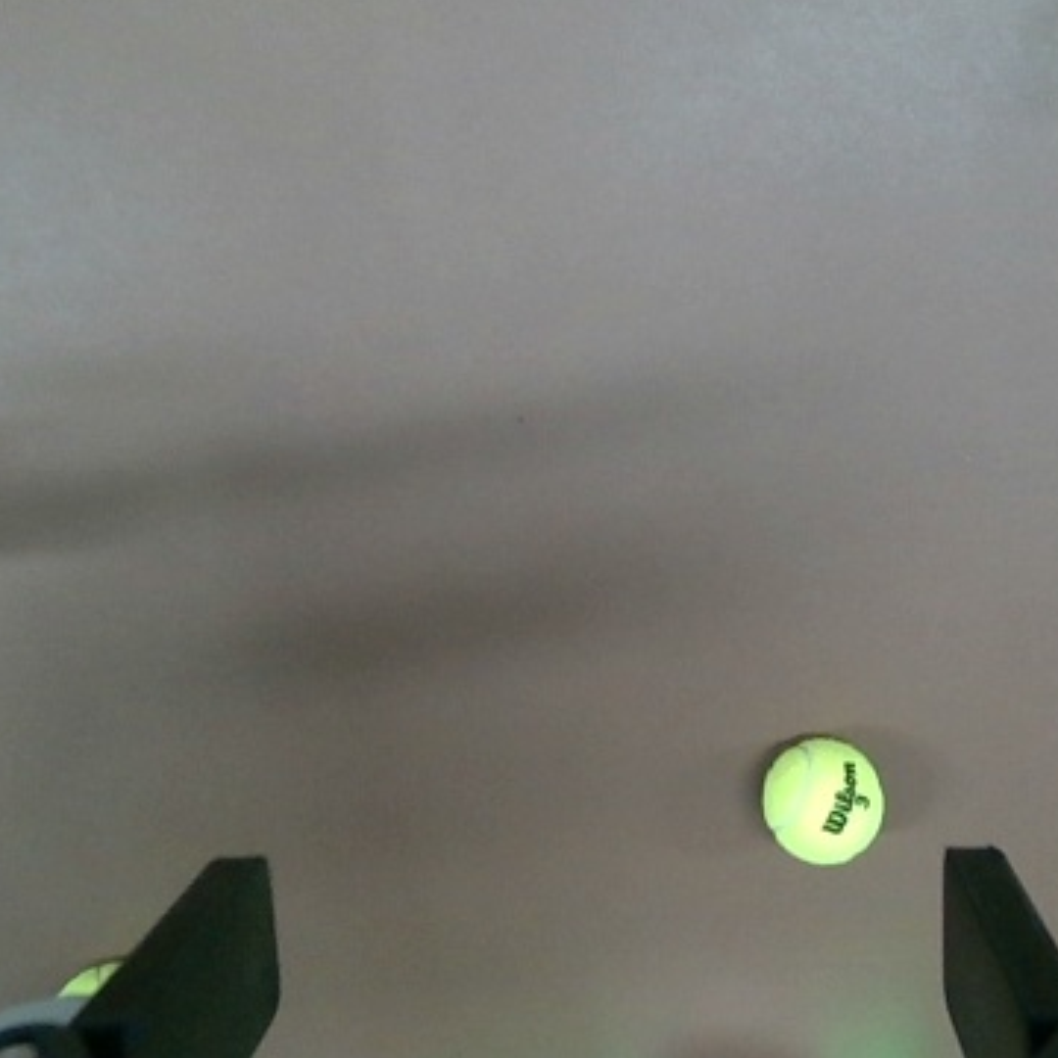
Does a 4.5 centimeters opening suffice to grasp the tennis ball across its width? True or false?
false
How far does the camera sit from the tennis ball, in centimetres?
Roughly 62.2 centimeters.
